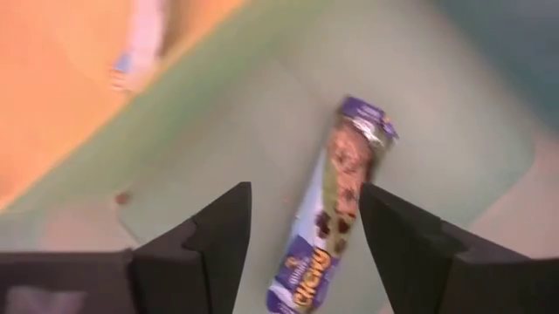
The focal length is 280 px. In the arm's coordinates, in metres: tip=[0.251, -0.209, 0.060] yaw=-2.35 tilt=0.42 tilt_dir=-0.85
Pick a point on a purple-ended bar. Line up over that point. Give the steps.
Purple-ended bar: pixel (336, 209)
Spot straight below the gripper: (292, 191)
Gap right in the picture ≈ 0.024 m
Gap up in the picture ≈ -0.009 m
Picture right, in the arm's axes = (cos(yaw), sin(yaw)) = (cos(-2.35), sin(-2.35)) = (-0.703, -0.711)
Picture up, in the arm's axes = (-sin(yaw), cos(yaw)) = (0.711, -0.703)
Move = gap right × picture right + gap up × picture up = 0.024 × (-0.703, -0.711) + (-0.009) × (0.711, -0.703) = (-0.023, -0.011) m
New position = tip + move = (0.251, -0.209) + (-0.023, -0.011) = (0.228, -0.220) m
Length of the move = √((-0.023)² + (-0.011)²) = 0.025 m
Lined up already (within 0.02 m)? 0.025 ≥ 0.02, so no
